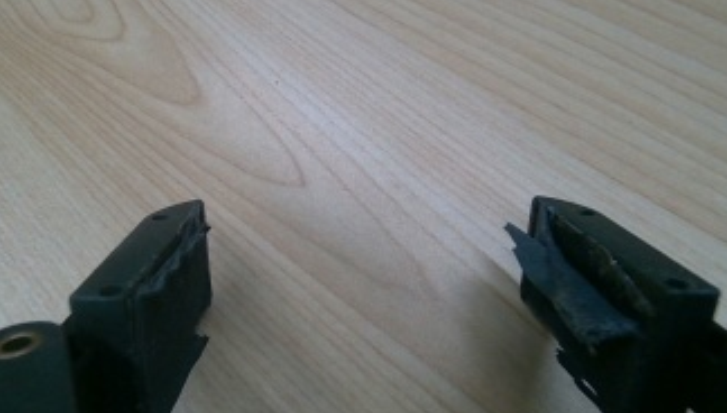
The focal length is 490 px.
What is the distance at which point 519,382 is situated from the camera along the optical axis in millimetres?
99

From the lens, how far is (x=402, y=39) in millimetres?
145

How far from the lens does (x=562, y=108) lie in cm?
13.5

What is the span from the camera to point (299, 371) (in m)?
0.10

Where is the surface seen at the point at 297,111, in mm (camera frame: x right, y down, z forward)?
(-18, -26, 130)

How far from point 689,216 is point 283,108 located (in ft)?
0.34

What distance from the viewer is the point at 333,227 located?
11.3 centimetres

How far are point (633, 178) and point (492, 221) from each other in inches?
1.54

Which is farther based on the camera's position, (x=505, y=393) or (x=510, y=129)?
(x=510, y=129)

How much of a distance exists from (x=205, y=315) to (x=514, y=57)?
4.35 inches

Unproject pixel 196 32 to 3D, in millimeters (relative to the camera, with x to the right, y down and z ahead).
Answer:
(-50, -52, 142)

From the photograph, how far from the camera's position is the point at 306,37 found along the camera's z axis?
0.470ft

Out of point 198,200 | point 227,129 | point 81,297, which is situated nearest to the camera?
point 81,297

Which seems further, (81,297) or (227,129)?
(227,129)

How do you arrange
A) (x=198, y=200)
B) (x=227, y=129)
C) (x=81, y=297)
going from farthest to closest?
1. (x=227, y=129)
2. (x=198, y=200)
3. (x=81, y=297)

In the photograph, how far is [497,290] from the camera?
0.356ft

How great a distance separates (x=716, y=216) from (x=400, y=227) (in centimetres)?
7.5

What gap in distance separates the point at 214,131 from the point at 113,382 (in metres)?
0.08

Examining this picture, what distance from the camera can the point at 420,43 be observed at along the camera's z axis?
14.4cm

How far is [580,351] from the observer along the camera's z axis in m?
0.08

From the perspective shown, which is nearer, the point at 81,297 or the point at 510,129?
the point at 81,297

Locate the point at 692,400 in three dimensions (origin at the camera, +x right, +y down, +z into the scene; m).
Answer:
(0.042, 0.025, 0.065)
